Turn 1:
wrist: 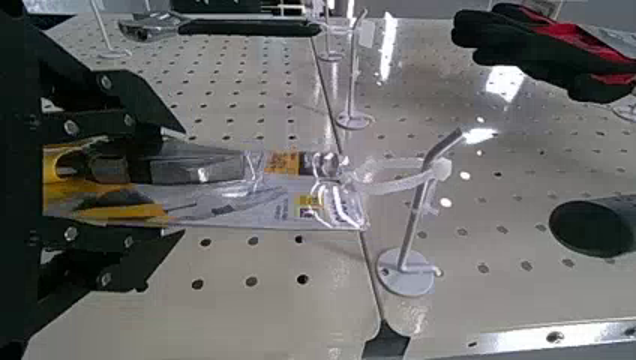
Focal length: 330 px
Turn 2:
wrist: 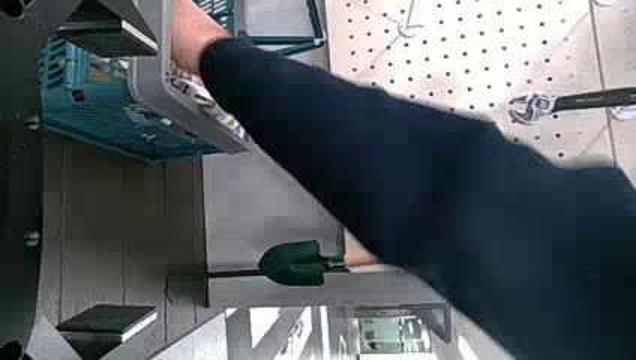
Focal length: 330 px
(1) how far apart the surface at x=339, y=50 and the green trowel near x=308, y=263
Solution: 35.0 centimetres
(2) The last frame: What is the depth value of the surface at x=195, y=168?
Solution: 58.1 centimetres
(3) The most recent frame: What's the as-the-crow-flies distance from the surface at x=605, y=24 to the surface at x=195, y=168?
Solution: 68.6 centimetres
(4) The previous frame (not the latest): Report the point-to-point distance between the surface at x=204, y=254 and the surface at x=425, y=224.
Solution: 14.4 centimetres
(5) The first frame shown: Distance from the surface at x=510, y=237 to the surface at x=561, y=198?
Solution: 7.2 centimetres
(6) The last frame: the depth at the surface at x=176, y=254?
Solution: 50.3 centimetres
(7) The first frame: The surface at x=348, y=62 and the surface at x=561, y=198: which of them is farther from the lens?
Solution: the surface at x=348, y=62
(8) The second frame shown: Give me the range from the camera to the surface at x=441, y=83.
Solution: 50.8 centimetres
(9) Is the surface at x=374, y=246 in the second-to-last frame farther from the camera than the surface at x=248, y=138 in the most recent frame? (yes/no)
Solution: no
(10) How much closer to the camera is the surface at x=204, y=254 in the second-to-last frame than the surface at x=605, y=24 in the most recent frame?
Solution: 28.6 centimetres
